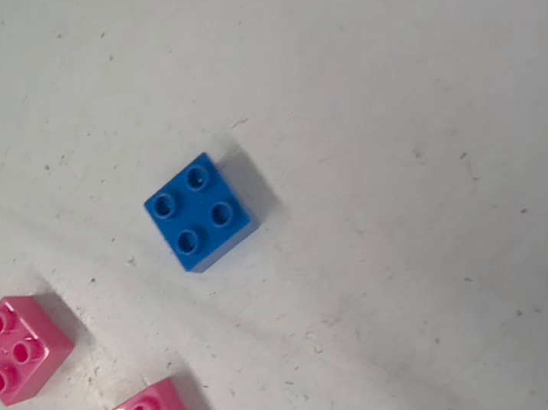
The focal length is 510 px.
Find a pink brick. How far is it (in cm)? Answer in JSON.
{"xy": [18, 347], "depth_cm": 21.1}
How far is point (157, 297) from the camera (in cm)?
22.0
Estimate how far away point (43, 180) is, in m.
0.234
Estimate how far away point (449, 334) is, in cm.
19.2
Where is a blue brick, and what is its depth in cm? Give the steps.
Pixel: (201, 217)
Edges: (171, 179), (226, 252)
Size in the image = √((226 - 171)² + (252 - 179)²) = 91 px
Physical size ≈ 3.4 cm
Depth = focal length · physical size / size in the image = 510 · 3.4 / 91 = 19.1 cm
